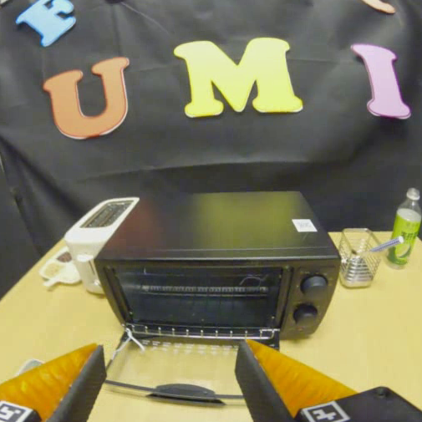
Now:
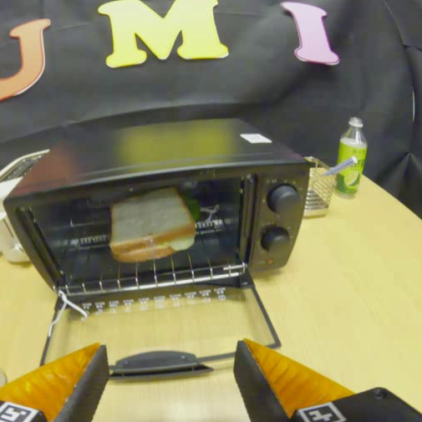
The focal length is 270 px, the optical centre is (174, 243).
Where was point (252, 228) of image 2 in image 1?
[286, 304]
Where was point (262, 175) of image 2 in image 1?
[298, 267]
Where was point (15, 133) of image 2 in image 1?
[103, 170]
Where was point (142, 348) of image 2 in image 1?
[178, 380]
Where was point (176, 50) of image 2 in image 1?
[252, 102]
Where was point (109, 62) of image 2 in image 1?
[188, 111]
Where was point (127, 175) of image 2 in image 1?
[194, 257]
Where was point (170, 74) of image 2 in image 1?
[245, 127]
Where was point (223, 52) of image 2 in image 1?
[297, 105]
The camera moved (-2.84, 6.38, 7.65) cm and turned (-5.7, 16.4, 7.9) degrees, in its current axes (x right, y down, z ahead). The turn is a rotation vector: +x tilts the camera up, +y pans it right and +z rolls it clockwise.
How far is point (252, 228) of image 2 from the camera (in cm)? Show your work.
In image 1: (286, 304)
Lens distortion: too large to triangulate
Depth ~ 29.2 cm
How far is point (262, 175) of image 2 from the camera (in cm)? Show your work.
In image 1: (298, 267)
Lens distortion: too large to triangulate
Depth ~ 24.7 cm
